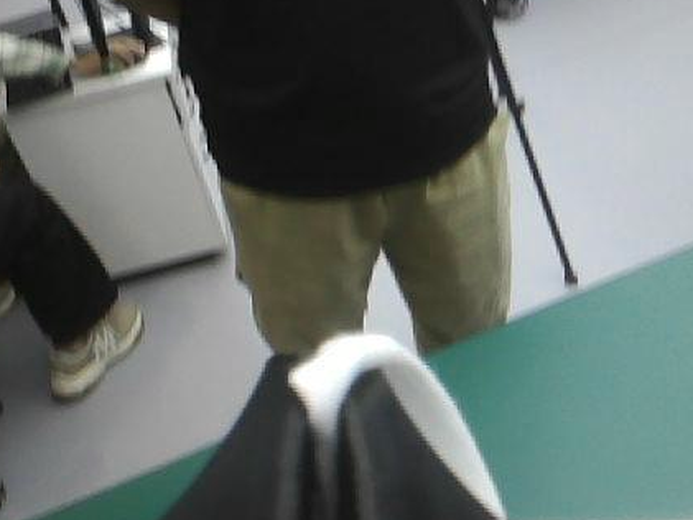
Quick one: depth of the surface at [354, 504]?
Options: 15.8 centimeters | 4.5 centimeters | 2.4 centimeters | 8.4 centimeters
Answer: 8.4 centimeters
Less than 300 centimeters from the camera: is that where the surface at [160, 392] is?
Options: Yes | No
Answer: Yes
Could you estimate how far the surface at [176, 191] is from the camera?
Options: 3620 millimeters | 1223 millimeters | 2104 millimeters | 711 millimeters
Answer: 2104 millimeters
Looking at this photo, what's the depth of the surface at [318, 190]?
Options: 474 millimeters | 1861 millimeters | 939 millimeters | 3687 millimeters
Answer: 939 millimeters
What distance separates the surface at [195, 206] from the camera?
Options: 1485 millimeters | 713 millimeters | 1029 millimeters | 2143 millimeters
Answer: 2143 millimeters
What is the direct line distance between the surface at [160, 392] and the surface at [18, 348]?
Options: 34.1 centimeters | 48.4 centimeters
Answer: 48.4 centimeters
